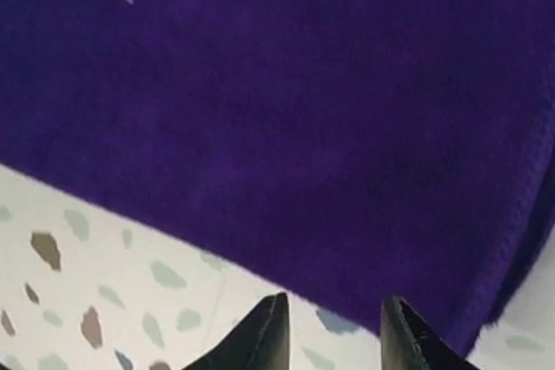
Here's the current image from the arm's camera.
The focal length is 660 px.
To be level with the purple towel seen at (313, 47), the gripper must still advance 9.3 cm.
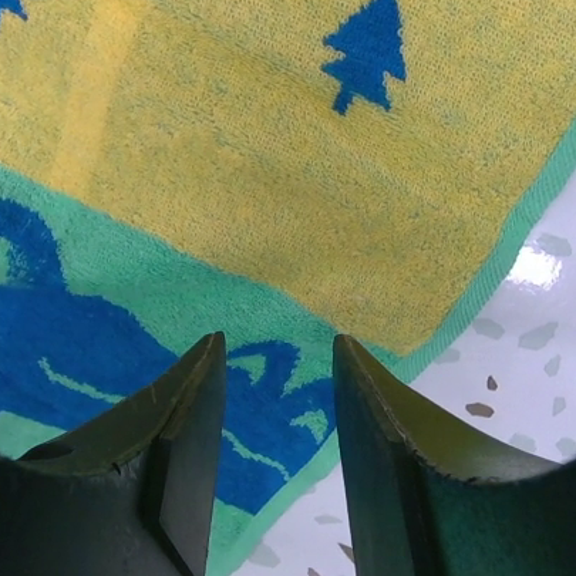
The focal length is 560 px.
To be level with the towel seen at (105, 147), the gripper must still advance 7.7 cm.
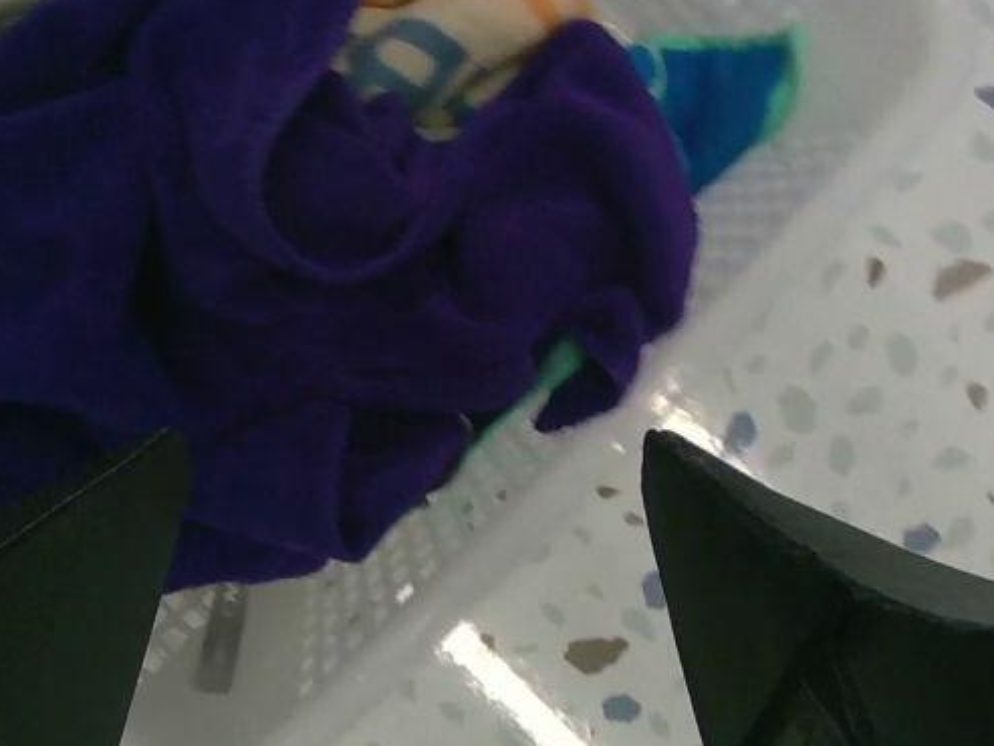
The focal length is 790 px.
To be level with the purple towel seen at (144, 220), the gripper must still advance 6.8 cm.
